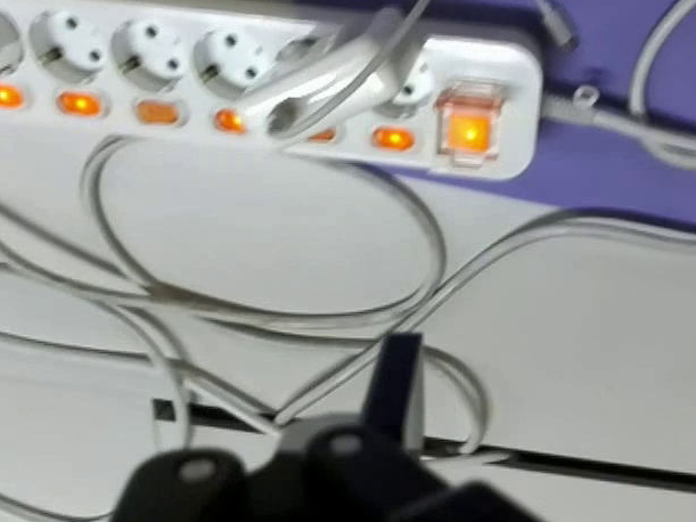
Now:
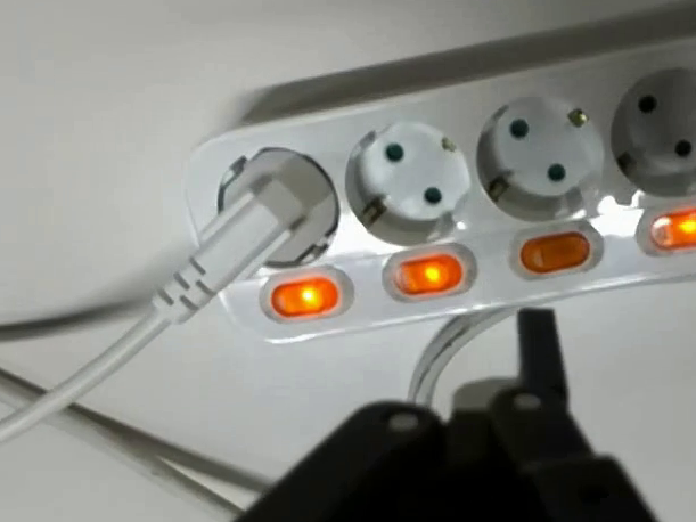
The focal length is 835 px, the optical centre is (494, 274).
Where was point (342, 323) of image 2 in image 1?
[25, 116]
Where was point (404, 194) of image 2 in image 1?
[77, 49]
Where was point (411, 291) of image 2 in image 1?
[69, 109]
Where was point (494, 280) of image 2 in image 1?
[120, 118]
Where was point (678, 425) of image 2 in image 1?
[254, 234]
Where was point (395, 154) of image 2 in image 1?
[72, 24]
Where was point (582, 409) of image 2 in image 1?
[195, 208]
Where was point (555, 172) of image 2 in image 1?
[172, 63]
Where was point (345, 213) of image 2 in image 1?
[28, 53]
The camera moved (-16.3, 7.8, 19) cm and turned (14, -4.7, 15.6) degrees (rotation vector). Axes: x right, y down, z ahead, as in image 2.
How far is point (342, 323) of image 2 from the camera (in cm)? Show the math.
Same point in image 1: (25, 116)
Lens distortion: small
With the camera's turn undone = (25, 116) rotated by (-14, 4.7, -15.6) degrees = (113, 439)
Disparity in x = 113 - 342 = -229 px
Pixels from centre = 113 - 494 = -381 px
Depth = (focal length × move right - pixels from centre × move ahead) / disparity = (835 × (-16.3) - (-381) × 19) / (-229) = (-13610.5 - (-7239)) / (-229) = -6371.5 / (-229) = 27.8 cm
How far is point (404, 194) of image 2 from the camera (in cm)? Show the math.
Same point in image 1: (77, 49)
Lens distortion: small
With the camera's turn undone = (77, 49) rotated by (-14, 4.7, -15.6) degrees = (150, 364)
Disparity in x = 150 - 404 = -254 px
Pixels from centre = 150 - 494 = -344 px
Depth = (focal length × move right - pixels from centre × move ahead) / disparity = (835 × (-16.3) - (-344) × 19) / (-254) = (-13610.5 - (-6536)) / (-254) = -7074.5 / (-254) = 27.9 cm
